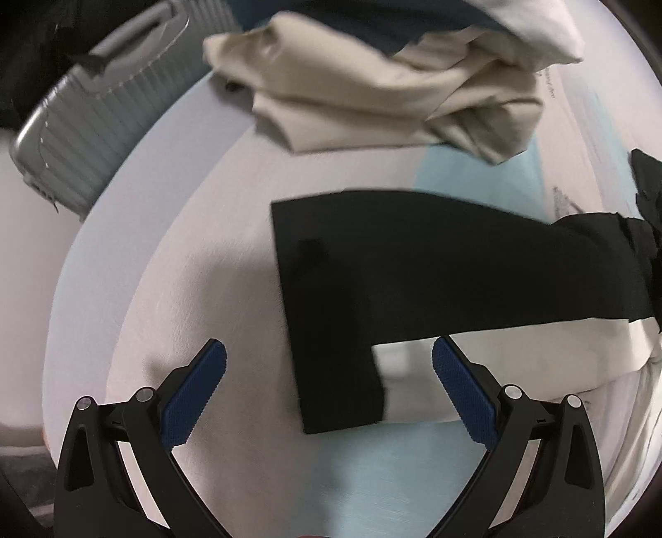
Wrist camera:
Where along the depth axis is the surface at 231,363, counting from the camera? Measure in inches. A rough figure will do.
Answer:
Around 5 inches.
How much distance separates the camera from the surface at 234,280? Measure in inches. A rough figure will do.
Answer:
Somewhere near 6 inches.
Need to know the nearer one: the surface at 405,416 or the surface at 390,200.
Answer:
The surface at 405,416 is nearer.
Depth estimate for the surface at 137,354, please. Measure in inches. A rough figure will do.
Answer:
It's 5 inches away.
Give the 3D distance separating the surface at 315,209 and the surface at 405,416. Measure in inches. A rough figure will do.
Answer:
Looks like 5 inches.
